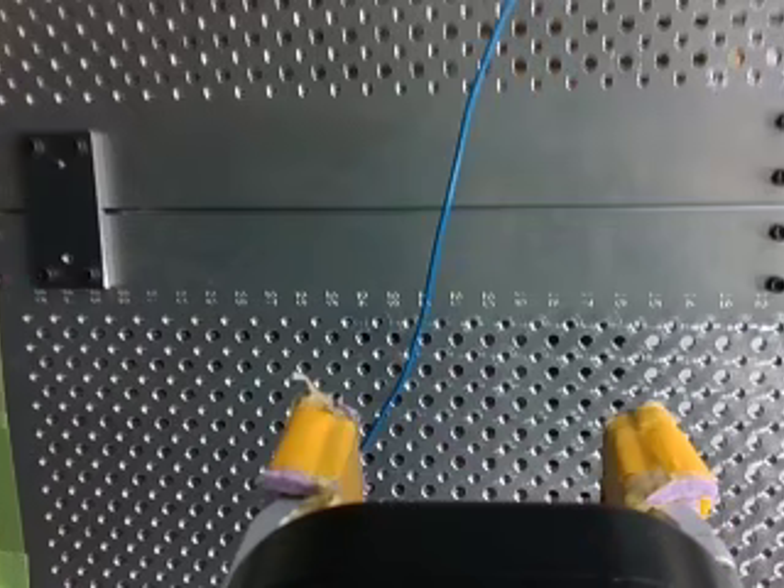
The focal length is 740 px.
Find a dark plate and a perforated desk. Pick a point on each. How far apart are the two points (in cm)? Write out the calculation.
Dark plate: at (64, 209), depth ≈ 47.4 cm
Perforated desk: at (687, 368), depth ≈ 44.3 cm
Difference in the image plane ≈ 40.2 cm
Depth difference = 47.4 - 44.3 = 3.1 cm
Total distance = sqrt(difference in the image plane^2 + depth difference^2) = sqrt(40.2^2 + 3.1^2) = 40.3 cm
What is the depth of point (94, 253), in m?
0.477
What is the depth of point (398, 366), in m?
0.469
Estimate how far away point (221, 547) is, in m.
0.504
